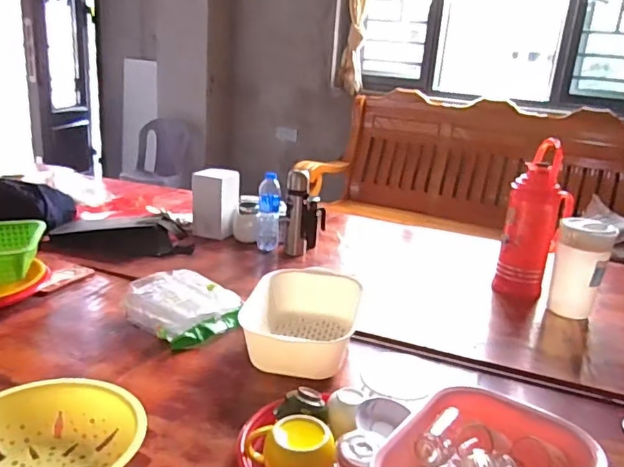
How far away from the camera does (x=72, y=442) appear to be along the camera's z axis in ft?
2.559

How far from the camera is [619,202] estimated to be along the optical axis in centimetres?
248.0

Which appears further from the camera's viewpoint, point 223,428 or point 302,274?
point 302,274

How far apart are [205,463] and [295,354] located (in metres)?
0.254

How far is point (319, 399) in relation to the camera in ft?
2.664

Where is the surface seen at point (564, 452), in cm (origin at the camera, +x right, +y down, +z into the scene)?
(34.1, 29.6, 69.3)

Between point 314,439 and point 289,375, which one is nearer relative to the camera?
point 314,439

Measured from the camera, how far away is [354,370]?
0.999m

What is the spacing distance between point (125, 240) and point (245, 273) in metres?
0.355

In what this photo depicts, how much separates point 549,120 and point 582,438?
2287 mm

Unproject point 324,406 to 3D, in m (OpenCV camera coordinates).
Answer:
(0.020, 0.268, 0.811)

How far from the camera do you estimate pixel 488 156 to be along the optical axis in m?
2.811

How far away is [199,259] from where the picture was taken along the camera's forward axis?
1544mm

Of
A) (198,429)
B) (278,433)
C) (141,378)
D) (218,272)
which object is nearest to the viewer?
(278,433)

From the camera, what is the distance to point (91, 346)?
1.034 m

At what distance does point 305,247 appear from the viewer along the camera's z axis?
155.7 cm

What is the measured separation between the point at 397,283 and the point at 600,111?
4.372 ft

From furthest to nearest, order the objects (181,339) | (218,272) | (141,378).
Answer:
(218,272) > (181,339) > (141,378)

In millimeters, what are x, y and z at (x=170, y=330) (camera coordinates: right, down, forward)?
(-280, 193, 1052)

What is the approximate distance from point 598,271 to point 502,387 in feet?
1.331

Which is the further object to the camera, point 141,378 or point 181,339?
point 181,339

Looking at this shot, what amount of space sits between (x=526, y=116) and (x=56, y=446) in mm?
2582

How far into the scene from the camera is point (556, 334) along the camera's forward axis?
3.877 ft
